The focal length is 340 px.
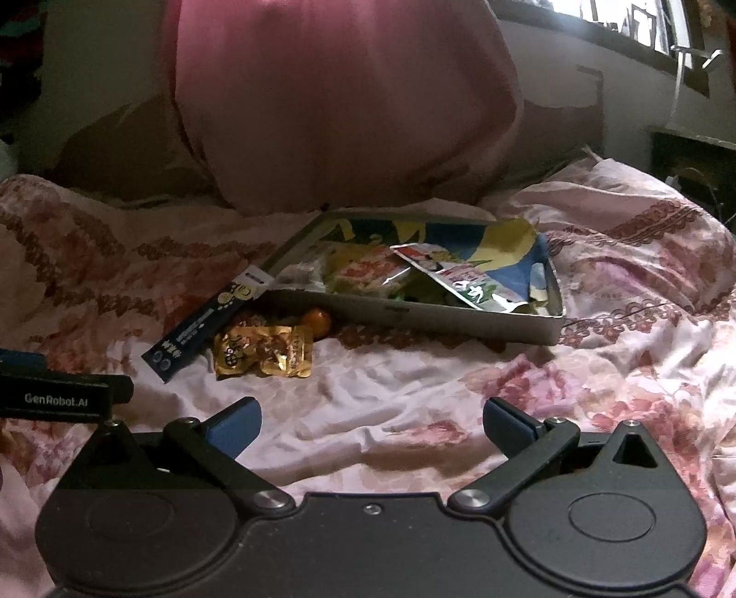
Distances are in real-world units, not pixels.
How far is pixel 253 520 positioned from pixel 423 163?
0.797 metres

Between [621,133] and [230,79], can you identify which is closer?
[230,79]

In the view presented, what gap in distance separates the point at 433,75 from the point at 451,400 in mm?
678

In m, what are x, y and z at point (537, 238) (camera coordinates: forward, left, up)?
(0.445, -0.237, 0.113)

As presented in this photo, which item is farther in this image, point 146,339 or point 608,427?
point 146,339

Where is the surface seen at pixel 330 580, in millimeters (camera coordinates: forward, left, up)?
(38, 6, -37)

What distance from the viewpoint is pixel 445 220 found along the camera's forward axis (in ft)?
1.740

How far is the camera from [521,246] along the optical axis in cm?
47.2

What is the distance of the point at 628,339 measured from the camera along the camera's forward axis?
1.006ft

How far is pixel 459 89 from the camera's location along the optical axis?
1.986 ft

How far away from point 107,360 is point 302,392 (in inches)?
8.42

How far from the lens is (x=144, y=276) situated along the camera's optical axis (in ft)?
1.529

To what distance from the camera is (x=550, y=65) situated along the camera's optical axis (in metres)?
0.654

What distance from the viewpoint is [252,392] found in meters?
0.278

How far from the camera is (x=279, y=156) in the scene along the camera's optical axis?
0.726 meters

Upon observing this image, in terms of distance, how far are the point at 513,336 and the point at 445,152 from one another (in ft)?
1.771

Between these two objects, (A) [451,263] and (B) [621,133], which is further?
(B) [621,133]
